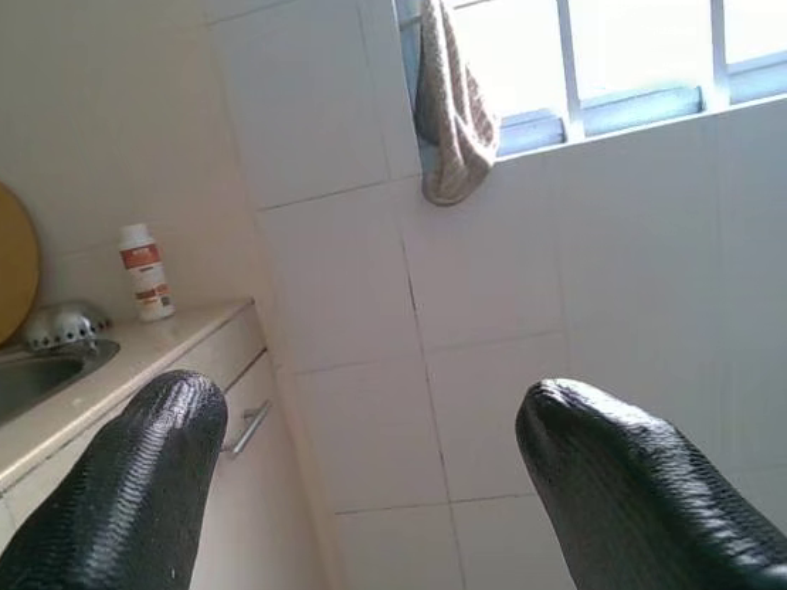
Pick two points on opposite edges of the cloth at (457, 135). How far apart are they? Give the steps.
Real size ≈ 21.5 cm
Opposite edges: (457, 34), (457, 202)
Size in the image = 202 - 34 = 168 px
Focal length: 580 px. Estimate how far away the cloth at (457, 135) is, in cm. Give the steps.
Depth = focal length × real size / size in the image = 580 × 21.5 / 168 = 74.2 cm
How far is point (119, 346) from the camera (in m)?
0.676
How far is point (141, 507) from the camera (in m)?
0.065
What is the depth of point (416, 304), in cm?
80.9
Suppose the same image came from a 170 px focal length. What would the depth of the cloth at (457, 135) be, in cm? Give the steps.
Depth = focal length × real size / size in the image = 170 × 21.5 / 168 = 21.8 cm
